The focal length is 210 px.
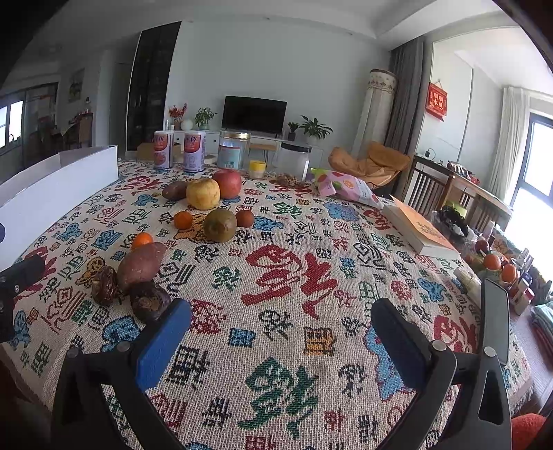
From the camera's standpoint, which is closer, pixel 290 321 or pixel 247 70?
pixel 290 321

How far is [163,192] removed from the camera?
36.0 centimetres

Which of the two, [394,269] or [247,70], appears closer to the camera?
[394,269]

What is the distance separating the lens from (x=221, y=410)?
0.115 meters

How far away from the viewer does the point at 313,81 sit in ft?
7.534

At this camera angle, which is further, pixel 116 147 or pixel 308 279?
pixel 116 147

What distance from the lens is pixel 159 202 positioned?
37.1 cm

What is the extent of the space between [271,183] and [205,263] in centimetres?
35.9

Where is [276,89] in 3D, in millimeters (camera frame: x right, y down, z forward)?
(-49, -2013, 2380)

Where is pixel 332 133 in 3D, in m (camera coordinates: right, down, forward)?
(0.720, -1.432, 2.627)

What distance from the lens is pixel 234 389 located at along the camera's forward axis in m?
0.133

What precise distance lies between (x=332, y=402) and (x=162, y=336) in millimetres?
142

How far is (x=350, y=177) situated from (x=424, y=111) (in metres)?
2.153

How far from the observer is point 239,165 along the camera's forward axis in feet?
1.853

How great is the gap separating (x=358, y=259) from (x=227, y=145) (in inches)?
17.34

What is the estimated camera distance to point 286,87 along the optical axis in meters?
2.360

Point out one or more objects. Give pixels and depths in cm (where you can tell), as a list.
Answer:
- cloth (293,214): 41.4 cm
- bench (262,147): 251.4 cm
- windows (539,179)

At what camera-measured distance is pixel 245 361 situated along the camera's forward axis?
15.5cm
